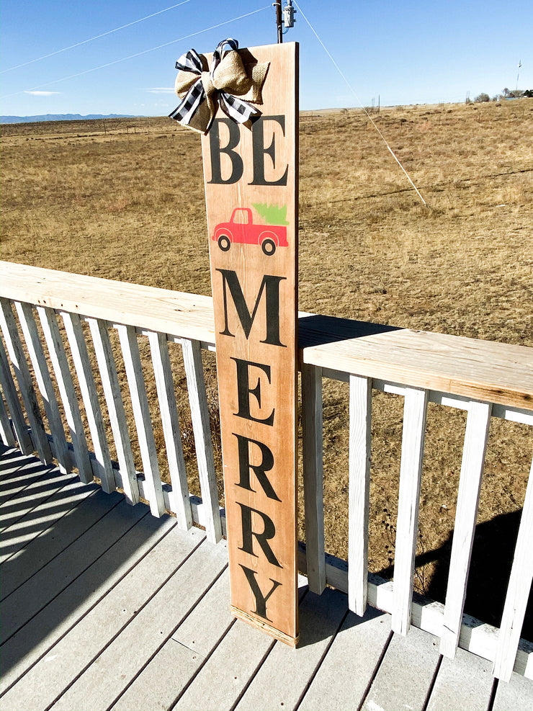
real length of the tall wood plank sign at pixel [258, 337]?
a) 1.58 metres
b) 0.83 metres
a
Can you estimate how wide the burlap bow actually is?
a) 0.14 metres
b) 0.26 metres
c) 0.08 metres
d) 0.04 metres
b
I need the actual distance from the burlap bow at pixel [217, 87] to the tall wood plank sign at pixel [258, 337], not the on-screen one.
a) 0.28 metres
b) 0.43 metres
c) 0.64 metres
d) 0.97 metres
c
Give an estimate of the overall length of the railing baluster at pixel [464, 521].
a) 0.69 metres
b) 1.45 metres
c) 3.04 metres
a
